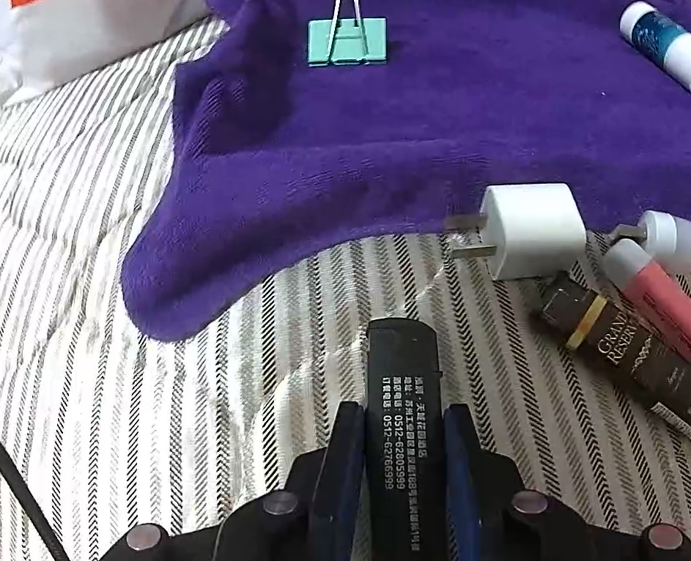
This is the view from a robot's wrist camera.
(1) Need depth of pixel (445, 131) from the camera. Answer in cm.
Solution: 18.8 cm
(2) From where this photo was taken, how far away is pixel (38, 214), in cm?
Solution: 19.3 cm
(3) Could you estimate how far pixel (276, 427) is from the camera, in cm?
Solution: 12.8 cm
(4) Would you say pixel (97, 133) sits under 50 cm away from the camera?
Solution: yes
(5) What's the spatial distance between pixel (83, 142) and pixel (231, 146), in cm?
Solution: 13.5 cm
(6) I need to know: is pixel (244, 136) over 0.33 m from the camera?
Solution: no
